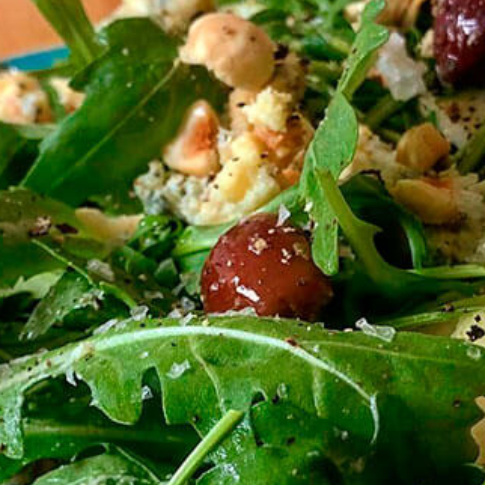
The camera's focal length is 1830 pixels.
Q: What width must the gripper clear to close on the dark grape near (264,271) (centimetres)? Roughly is fine. Number only.
A: 2
Q: Can you tell how far the crumbled blue cheese near (166,2) is from the camera (centimetres)? Roughly is fine. Number only.
A: 32
